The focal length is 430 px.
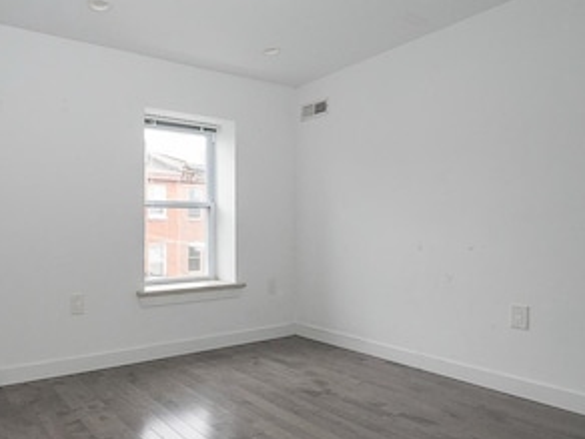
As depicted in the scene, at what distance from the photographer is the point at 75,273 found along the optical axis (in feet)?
9.36

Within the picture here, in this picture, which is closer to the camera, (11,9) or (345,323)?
(11,9)

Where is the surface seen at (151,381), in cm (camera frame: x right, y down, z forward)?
(-101, 114, 278)

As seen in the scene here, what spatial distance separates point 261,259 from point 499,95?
218cm

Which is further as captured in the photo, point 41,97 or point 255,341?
point 255,341

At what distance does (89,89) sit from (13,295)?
5.29ft

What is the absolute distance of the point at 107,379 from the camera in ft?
9.01

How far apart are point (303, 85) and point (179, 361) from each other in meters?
2.87

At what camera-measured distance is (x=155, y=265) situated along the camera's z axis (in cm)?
353

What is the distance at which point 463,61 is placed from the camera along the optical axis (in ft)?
11.2

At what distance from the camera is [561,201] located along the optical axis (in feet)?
9.92

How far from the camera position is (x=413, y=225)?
11.9 feet

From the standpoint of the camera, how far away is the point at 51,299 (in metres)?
2.72

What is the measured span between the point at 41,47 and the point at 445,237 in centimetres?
321

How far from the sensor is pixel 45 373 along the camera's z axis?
104 inches

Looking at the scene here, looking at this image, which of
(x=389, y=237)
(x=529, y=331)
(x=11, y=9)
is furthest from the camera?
(x=389, y=237)

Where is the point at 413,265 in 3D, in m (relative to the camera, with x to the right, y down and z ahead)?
(0.83, 0.37, 3.62)

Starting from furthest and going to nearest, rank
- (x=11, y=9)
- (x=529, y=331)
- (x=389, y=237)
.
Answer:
(x=389, y=237) → (x=529, y=331) → (x=11, y=9)

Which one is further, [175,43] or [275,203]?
[275,203]

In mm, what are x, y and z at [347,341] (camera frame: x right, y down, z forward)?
(395, 1088, 3974)

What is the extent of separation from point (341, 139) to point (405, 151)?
0.63 meters

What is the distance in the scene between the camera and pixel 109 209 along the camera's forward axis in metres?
3.05

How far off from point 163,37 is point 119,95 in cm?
55
